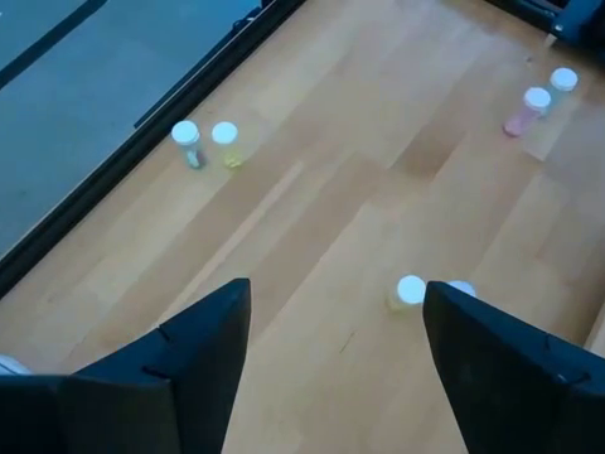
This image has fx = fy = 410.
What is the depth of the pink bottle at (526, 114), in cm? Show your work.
Real span ≈ 6.2 cm
Opposite edges: (513, 135), (543, 90)
Span in pixels = √((543 - 513)² + (135 - 90)²) = 54 px
Depth = focal length × real span / span in pixels = 410 × 6.2 / 54 = 47.1 cm
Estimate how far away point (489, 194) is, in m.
0.474
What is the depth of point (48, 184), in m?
1.460
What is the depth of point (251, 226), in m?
0.460
